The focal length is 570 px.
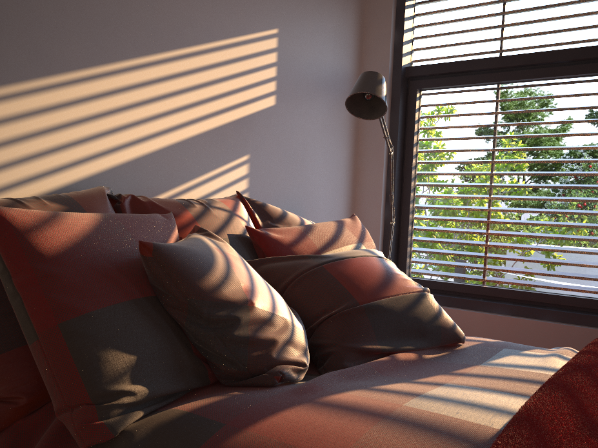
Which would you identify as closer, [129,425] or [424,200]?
[129,425]

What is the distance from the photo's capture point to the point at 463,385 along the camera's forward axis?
57.9 inches

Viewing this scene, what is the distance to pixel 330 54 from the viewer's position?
3.37 metres

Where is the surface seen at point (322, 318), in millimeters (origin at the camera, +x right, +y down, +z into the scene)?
(76, 300, 1792)

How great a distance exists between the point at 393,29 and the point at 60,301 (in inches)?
114

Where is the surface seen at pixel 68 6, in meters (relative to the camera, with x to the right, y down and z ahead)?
(-0.79, -0.74, 1.99)

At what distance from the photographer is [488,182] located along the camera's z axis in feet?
11.2

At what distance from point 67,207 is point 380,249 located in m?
2.27

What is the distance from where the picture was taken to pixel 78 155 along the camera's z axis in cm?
204

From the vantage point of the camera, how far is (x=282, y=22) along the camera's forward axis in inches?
117

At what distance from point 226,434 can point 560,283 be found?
2574 mm

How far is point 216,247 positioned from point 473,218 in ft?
7.07

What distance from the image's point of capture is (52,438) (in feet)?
4.12

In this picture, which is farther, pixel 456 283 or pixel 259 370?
pixel 456 283

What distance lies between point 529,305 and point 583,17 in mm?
1561

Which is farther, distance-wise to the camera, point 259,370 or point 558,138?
point 558,138

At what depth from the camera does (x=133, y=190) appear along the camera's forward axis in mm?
2242

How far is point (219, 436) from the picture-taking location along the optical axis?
116 centimetres

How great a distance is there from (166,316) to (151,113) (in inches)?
43.7

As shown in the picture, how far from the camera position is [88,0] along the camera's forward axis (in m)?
2.05

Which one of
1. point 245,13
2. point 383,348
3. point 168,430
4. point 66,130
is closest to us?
point 168,430

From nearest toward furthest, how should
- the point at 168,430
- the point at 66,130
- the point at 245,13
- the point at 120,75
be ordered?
the point at 168,430 < the point at 66,130 < the point at 120,75 < the point at 245,13

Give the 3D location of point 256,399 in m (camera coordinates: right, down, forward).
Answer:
(-0.10, 0.41, 1.30)
